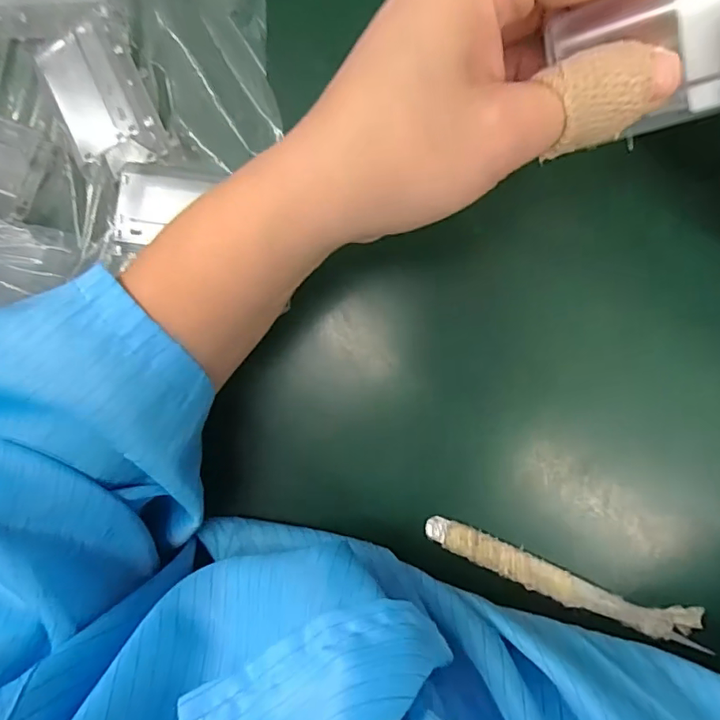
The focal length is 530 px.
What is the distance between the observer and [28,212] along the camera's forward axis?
0.247 m

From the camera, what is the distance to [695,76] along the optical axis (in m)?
0.155

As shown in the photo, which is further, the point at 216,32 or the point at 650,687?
the point at 216,32

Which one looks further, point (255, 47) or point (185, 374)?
point (255, 47)

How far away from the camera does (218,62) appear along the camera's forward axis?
0.766 feet

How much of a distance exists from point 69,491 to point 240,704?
0.095m

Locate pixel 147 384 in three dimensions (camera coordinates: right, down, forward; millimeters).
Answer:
(-70, 8, 174)

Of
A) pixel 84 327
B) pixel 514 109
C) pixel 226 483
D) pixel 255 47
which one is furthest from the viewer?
pixel 226 483

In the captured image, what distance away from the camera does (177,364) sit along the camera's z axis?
17.8cm

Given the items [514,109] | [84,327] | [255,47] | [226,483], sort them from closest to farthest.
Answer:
[514,109] < [84,327] < [255,47] < [226,483]

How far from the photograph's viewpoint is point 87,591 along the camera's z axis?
0.181 m

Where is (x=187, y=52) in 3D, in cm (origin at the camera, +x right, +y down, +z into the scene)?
(-7.5, -13.4, 23.5)

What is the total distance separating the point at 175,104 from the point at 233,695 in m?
0.235

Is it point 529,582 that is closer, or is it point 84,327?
point 84,327

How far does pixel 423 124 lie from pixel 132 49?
0.176 metres

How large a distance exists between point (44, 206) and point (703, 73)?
0.265 m

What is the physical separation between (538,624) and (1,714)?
0.593ft

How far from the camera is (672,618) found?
22.6 centimetres

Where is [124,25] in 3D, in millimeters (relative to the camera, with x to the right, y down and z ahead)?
(-107, -151, 245)

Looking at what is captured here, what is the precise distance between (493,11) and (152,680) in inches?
8.28

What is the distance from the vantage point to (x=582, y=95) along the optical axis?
14.4 centimetres

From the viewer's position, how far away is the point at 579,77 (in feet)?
0.472

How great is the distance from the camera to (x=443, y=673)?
17.3 centimetres
